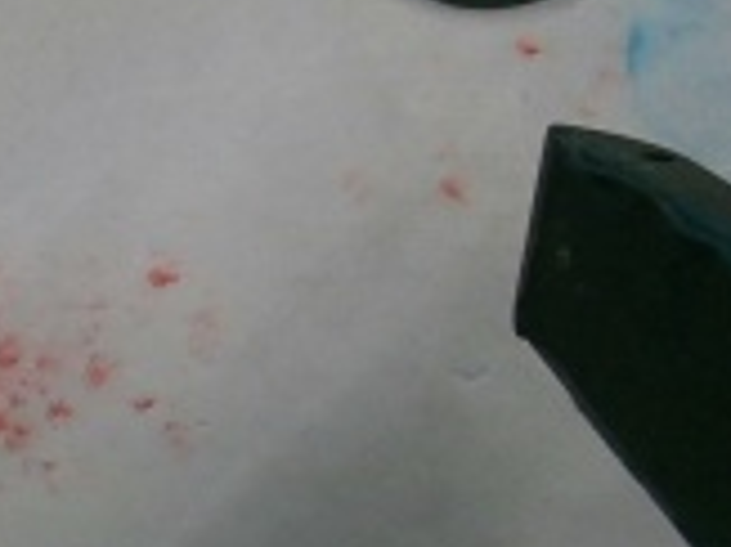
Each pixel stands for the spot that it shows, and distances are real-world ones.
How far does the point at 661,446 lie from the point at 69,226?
98mm

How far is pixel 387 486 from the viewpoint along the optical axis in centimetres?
13.1

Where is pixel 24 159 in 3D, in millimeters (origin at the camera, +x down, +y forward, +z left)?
(-20, 164, 60)

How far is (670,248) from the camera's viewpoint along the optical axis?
9.5cm

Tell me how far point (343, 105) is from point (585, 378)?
0.07 m

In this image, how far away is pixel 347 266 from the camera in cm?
14.8

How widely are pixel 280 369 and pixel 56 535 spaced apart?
3.9cm

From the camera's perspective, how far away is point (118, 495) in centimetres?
13.2

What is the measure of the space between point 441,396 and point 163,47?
0.08 meters

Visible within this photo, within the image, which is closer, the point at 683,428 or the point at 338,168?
the point at 683,428

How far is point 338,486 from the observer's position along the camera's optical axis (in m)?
0.13

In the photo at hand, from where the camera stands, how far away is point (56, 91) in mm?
171

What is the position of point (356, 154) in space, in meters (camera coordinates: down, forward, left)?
(-0.019, 0.158, 0.002)

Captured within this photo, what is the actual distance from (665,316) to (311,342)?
0.06 meters

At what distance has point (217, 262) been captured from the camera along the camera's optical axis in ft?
0.49

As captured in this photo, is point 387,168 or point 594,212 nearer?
point 594,212

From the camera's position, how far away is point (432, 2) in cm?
17.2

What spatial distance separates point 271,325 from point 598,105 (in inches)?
2.36

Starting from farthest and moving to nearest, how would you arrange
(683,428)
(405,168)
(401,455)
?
1. (405,168)
2. (401,455)
3. (683,428)

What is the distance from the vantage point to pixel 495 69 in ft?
0.54

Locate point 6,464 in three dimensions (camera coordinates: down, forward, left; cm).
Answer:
(2.8, 13.6, 5.2)

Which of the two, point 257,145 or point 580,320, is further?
point 257,145

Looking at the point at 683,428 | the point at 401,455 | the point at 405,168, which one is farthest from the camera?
the point at 405,168
